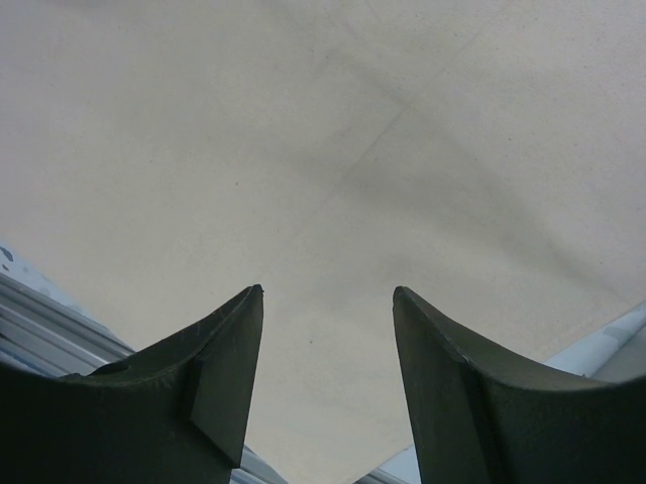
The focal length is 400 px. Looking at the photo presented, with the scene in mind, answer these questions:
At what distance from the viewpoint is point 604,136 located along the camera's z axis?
175 millimetres

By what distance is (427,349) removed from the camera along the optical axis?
0.10 metres

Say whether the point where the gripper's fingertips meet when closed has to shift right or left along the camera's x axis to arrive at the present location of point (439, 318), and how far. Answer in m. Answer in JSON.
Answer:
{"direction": "right", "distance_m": 0.031}

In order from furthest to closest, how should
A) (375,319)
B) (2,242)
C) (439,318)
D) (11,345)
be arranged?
(11,345) > (2,242) > (375,319) > (439,318)

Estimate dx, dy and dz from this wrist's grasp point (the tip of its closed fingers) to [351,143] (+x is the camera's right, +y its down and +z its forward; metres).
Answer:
(0.013, -0.074, 0.064)

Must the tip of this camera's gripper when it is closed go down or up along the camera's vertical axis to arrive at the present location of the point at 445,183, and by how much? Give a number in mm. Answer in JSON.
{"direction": "up", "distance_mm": 52}

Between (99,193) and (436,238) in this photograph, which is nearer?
(436,238)

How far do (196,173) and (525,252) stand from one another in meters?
0.20

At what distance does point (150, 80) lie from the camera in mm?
237

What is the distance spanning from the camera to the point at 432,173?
0.677ft

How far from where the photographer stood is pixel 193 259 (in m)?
0.28

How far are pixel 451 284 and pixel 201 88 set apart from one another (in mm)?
184

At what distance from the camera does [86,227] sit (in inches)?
11.95

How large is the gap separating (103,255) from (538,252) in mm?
305

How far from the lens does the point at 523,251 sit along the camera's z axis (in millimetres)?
206

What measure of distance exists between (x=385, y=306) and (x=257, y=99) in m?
0.14

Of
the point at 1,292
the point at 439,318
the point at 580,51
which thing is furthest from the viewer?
the point at 1,292

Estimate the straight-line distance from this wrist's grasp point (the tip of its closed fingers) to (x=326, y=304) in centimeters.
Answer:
11.2

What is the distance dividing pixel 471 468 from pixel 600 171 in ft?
0.54

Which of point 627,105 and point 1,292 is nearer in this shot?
point 627,105

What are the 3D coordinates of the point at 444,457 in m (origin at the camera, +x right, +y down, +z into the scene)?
(0.024, 0.045, 0.084)

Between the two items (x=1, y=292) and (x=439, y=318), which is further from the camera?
(x=1, y=292)

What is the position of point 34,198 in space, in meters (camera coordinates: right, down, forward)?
(-0.233, -0.040, 0.309)

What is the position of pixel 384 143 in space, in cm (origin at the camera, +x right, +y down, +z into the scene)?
(2.8, -5.5, 20.8)

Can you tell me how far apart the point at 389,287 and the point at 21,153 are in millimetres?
289

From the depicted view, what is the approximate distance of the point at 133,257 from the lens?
0.982 ft

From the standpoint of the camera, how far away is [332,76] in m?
0.20
